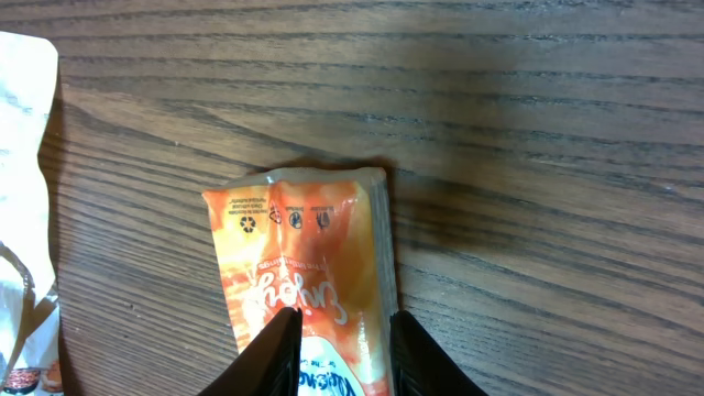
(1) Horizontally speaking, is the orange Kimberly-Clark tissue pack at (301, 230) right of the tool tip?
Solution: no
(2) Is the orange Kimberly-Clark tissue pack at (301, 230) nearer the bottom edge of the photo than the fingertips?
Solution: No.
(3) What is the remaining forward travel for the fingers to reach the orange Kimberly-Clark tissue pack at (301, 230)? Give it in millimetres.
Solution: 8 millimetres or so.
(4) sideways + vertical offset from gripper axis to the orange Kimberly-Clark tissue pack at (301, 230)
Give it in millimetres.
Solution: The gripper should go 12 millimetres left and 25 millimetres up.
